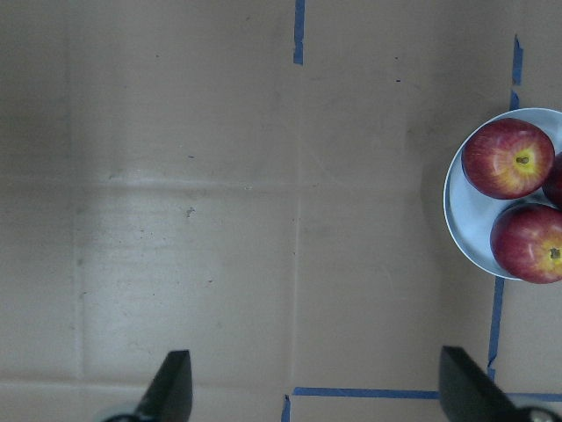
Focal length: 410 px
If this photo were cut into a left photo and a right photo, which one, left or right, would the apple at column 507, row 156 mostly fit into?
Right
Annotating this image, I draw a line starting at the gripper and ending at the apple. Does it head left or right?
Right
